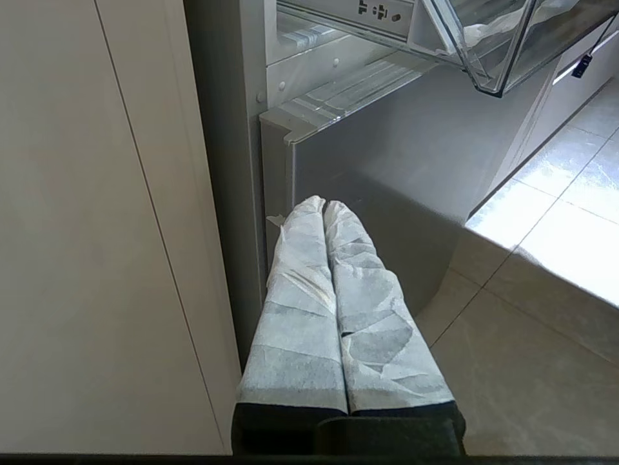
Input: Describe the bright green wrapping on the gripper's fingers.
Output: The wrapping on the gripper's fingers is whitish, not bright green.
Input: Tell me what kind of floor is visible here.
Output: The floor is covered in light-coloured tiles.
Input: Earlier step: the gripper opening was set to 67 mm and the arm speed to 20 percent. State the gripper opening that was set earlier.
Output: 67 mm
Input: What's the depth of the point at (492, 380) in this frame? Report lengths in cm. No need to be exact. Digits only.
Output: 97
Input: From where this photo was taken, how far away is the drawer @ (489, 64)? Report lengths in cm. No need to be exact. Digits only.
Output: 42
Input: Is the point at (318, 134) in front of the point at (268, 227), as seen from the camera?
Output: yes
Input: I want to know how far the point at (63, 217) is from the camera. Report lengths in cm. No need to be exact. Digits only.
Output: 38
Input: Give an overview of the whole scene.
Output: Two wrapped gripper fingers point toward a grey appliance that looks like an open refrigerator, with clear plastic compartments near the top. A plain, light-coloured panel stands on the left. Floor tiles are visible on the right, partly lit by a bright patch of light.
